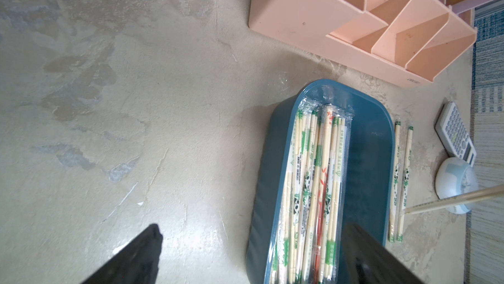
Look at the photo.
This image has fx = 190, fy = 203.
| the box at x=368, y=145 side-to-side offset from the gripper axis (cm; positive means left) | -15.5 |
| viewer distance to the box at x=368, y=145 (cm) | 25.5 |
